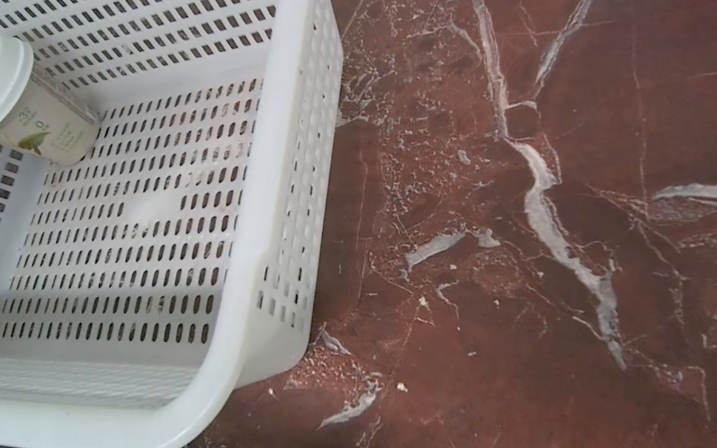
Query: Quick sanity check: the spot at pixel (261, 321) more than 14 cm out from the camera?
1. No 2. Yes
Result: 2.
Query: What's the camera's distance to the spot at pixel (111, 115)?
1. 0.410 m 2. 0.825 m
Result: 1.
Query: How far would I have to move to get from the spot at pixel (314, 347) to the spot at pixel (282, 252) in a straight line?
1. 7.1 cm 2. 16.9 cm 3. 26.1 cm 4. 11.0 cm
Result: 1.
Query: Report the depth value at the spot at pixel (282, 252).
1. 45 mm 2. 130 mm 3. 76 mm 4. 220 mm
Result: 4.
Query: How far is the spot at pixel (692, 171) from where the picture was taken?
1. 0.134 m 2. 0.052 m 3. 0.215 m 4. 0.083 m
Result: 3.
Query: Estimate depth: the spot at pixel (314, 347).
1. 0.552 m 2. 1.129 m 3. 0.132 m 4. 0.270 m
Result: 4.
